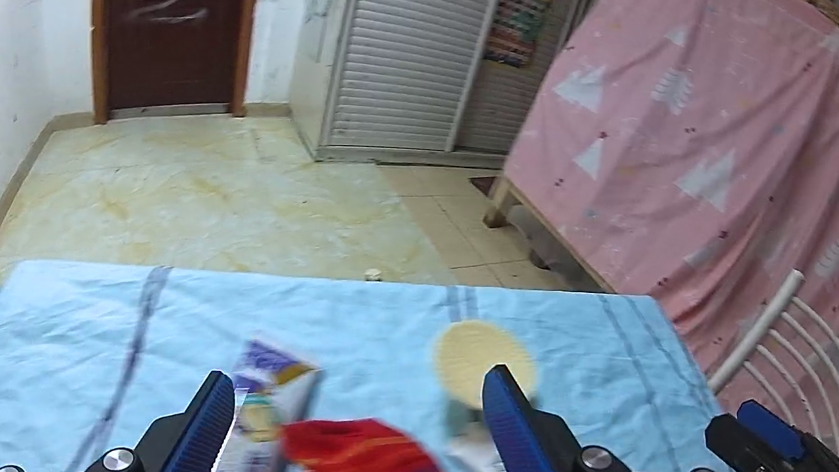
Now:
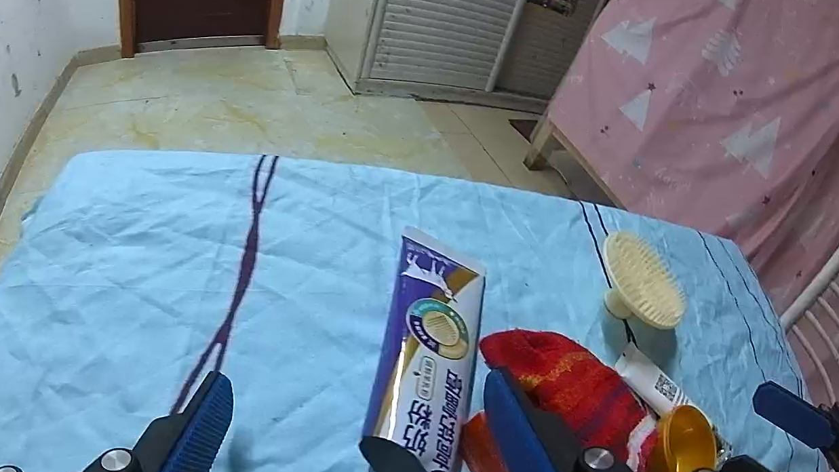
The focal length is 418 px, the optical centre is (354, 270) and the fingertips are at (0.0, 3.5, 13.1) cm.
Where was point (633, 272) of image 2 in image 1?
[472, 360]
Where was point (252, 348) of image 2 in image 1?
[129, 424]
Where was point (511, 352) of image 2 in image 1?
[298, 440]
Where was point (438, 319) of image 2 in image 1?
[252, 410]
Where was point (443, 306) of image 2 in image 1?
[262, 399]
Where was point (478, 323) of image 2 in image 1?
[302, 411]
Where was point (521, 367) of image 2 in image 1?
[304, 452]
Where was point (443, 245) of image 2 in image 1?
[287, 344]
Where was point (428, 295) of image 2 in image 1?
[252, 390]
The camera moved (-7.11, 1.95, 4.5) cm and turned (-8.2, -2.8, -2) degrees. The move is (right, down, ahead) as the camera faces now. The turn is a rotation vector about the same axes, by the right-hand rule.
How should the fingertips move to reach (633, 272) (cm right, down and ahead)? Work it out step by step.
Match in image 1: (472, 360)
Lens distortion: too large to triangulate
Estimated depth ≈ 18.6 cm
Right of the camera ≈ 14.8 cm
Down from the camera ≈ 0.1 cm
From the fingertips = (right, down, depth) − fingertips = (14.8, 0.1, 18.6) − (0.0, 3.5, 13.1) = (14.8, -3.4, 5.5) cm
Would closing now pinch that exact spot? no
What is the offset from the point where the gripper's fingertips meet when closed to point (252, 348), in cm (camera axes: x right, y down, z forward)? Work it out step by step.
Match in image 1: (129, 424)
Lens distortion: too large to triangulate
Estimated depth ≈ 15.0 cm
Right of the camera ≈ -3.8 cm
Down from the camera ≈ 2.9 cm
From the fingertips = (right, down, depth) − fingertips = (-3.8, 2.9, 15.0) − (0.0, 3.5, 13.1) = (-3.8, -0.6, 1.9) cm
Would closing now pinch that exact spot? no
